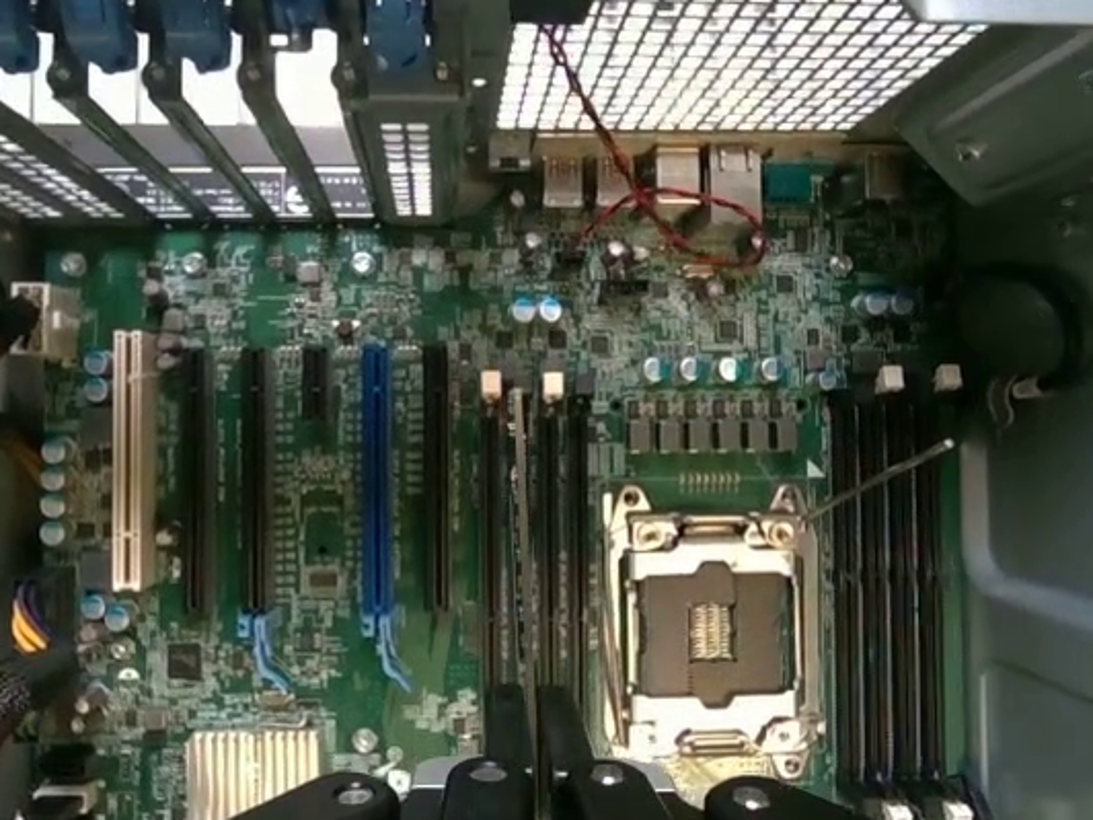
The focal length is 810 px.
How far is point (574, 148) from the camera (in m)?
0.26
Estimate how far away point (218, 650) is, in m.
0.28
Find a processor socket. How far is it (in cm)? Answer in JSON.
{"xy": [709, 621], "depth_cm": 28.0}
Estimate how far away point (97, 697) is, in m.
0.27
